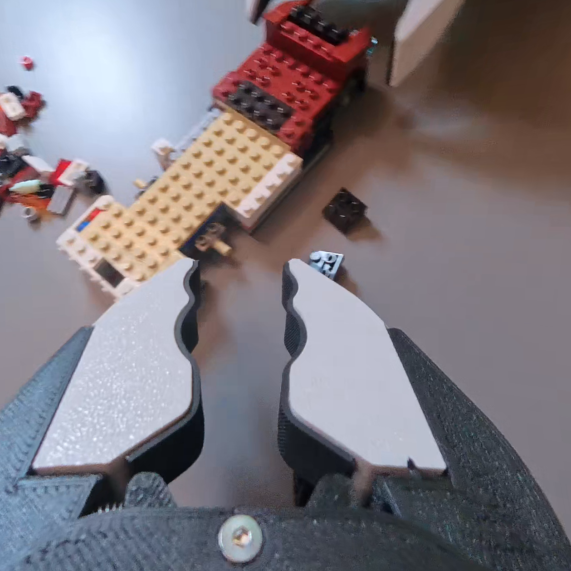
distance the brick-built truck seen at [208, 183] and pixel [190, 500]
(Unit: cm) Say it as you would aloud. -> fourteen centimetres
i need the depth for pixel [190, 500]
(Unit: cm) Say it as you would aloud. -> fifteen centimetres
Compute the depth of pixel [447, 230] in camera coordinates. (Unit: cm) Say it as you would aloud. -> nineteen centimetres
Not the pixel distance, the real one: how far is pixel [432, 352] from pixel [447, 230]? (Unit: cm) Say it as you would aloud. -> six centimetres
I'd like the distance from the camera to the brick-built truck seen at [208, 183]. (Unit: cm) Say it as you would aloud. -> seventeen centimetres
Find the distance between pixel [105, 362] and the camera. (Unit: cm) Say it as you would aloud. -> eight centimetres
Is the gap between the camera and pixel [355, 102] smaller than 11 centimetres? (yes/no) -> no
